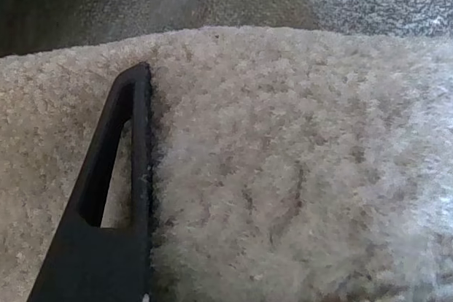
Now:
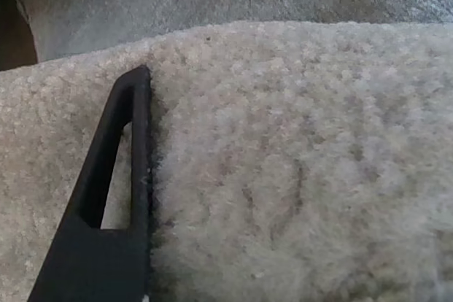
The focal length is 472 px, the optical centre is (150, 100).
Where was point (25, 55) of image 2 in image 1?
hidden
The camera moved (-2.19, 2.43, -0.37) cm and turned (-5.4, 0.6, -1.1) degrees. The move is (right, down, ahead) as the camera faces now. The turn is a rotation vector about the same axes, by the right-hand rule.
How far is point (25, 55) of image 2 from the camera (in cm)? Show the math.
Same point in image 1: hidden, so can't triangulate
Depth by eye ≈ 49.0 cm
